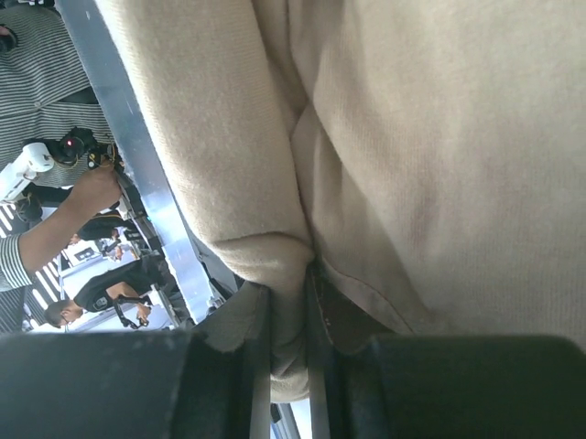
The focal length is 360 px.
- farther from camera: point (522, 127) than point (98, 109)? (yes/no)
- No.
- How far is point (10, 47) to point (422, 185), in centimetres?
- 92.1 cm.
- Where in the image do you see a tan cloth, and how far from the camera (in centimetres)?
- (439, 137), 8.3 cm
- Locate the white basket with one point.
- Not in frame.
